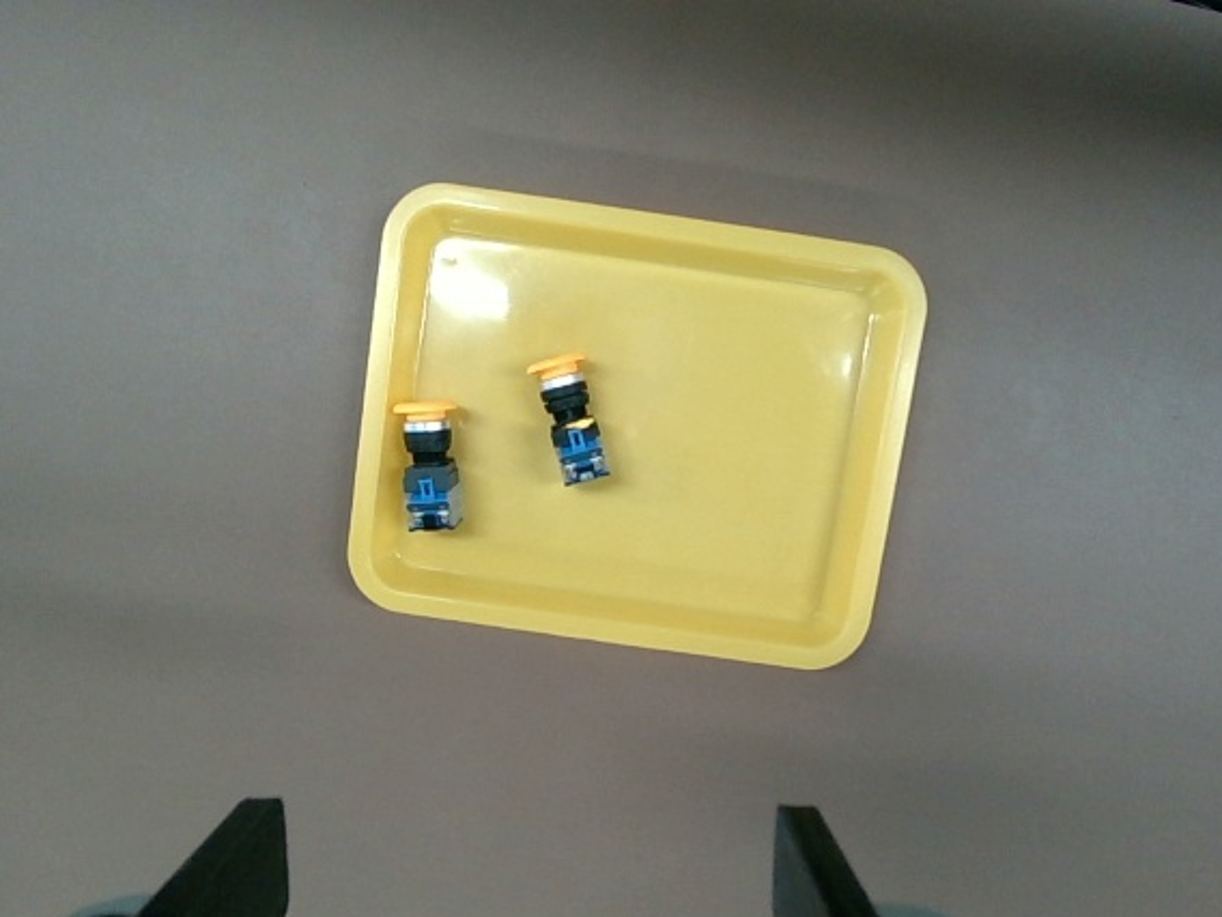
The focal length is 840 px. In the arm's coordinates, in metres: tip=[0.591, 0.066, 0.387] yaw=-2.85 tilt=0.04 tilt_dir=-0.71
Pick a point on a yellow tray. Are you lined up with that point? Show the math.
Yellow tray: at (751, 354)
Spot straight below the gripper: (582, 559)
Gap right in the picture ≈ 0.111 m
Gap up in the picture ≈ 0.133 m
Picture right, in the arm's axes = (cos(yaw), sin(yaw)) = (cos(-2.85), sin(-2.85)) = (-0.958, -0.287)
Picture up, in the arm's axes = (-sin(yaw), cos(yaw)) = (0.287, -0.958)
Move = gap right · picture right + gap up · picture up = 0.111 · (-0.958, -0.287) + 0.133 · (0.287, -0.958) = (-0.068, -0.159) m
Target = tip + move = (0.591, 0.066) + (-0.068, -0.159) = (0.523, -0.093) m
Length of the move = √((-0.068)² + (-0.159)²) = 0.173 m
Lined up (within 0.02 m)? 0.173 ≥ 0.02, so no
